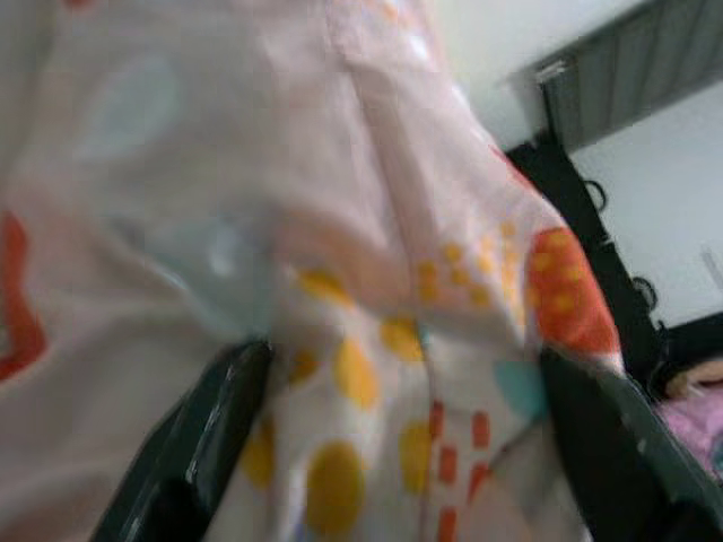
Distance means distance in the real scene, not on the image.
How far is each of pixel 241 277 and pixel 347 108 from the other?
0.174 ft

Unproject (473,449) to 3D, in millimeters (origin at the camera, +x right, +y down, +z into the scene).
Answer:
(23, 39, 98)

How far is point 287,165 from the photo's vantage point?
0.116 meters

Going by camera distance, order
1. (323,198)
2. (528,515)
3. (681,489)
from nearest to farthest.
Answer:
1. (681,489)
2. (528,515)
3. (323,198)

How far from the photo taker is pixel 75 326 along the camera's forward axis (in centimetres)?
10.7

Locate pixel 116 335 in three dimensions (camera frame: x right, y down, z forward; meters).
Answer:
(-0.057, 0.015, 0.106)

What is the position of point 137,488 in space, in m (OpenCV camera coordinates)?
(-0.034, 0.032, 0.067)

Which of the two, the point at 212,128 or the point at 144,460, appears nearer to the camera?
the point at 144,460

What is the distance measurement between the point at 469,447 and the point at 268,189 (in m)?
0.076

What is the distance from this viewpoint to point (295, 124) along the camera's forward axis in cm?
12.0

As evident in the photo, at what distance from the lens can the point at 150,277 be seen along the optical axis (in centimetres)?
11.2

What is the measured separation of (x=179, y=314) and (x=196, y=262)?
1.3 centimetres

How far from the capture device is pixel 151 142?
0.412 feet

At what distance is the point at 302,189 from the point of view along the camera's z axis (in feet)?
0.373

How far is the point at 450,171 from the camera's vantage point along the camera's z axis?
12.1cm

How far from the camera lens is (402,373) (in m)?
0.105

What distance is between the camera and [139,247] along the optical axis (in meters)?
0.114

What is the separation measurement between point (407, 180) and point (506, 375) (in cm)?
5.4

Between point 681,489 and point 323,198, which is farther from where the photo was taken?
point 323,198

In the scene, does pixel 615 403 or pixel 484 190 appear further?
pixel 484 190

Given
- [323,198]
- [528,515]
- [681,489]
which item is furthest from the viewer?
[323,198]

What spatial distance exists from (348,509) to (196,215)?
0.252 ft
